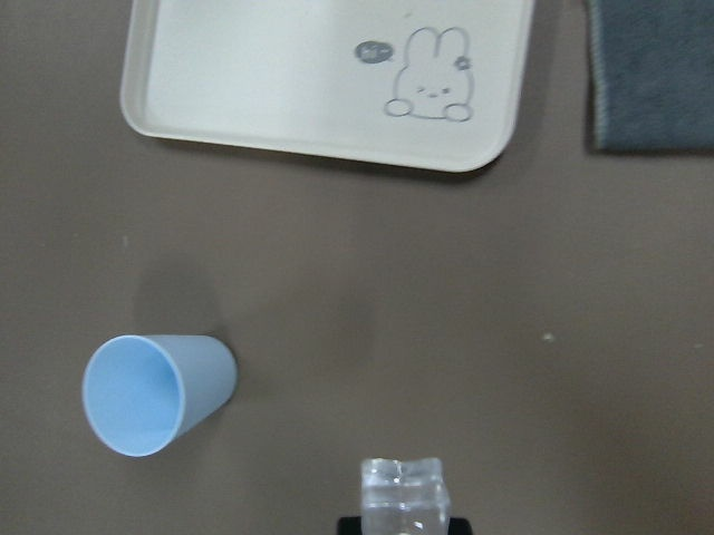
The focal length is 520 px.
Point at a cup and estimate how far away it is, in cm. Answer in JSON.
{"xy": [150, 387], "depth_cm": 37.9}
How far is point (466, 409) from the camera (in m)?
0.344
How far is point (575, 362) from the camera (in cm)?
32.5
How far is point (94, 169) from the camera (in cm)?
43.7
